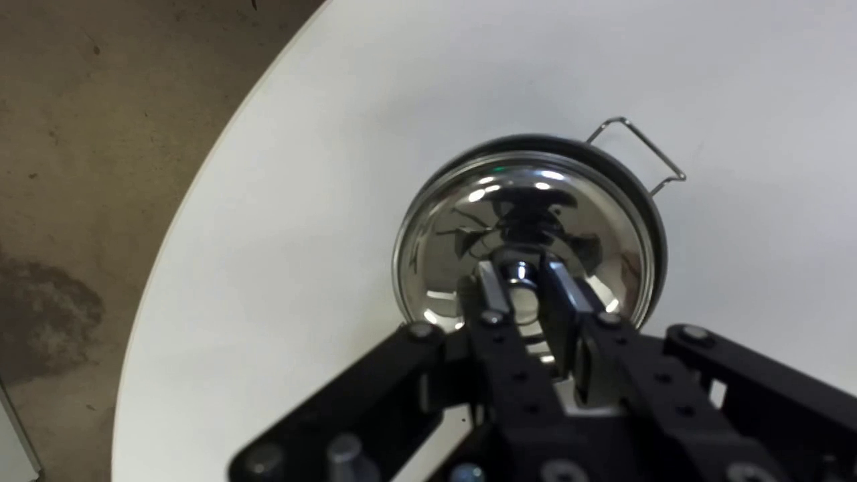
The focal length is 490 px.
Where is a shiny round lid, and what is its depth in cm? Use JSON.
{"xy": [525, 199], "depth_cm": 17.4}
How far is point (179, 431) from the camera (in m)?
0.28
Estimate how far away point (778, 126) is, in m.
0.20
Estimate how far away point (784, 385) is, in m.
0.10
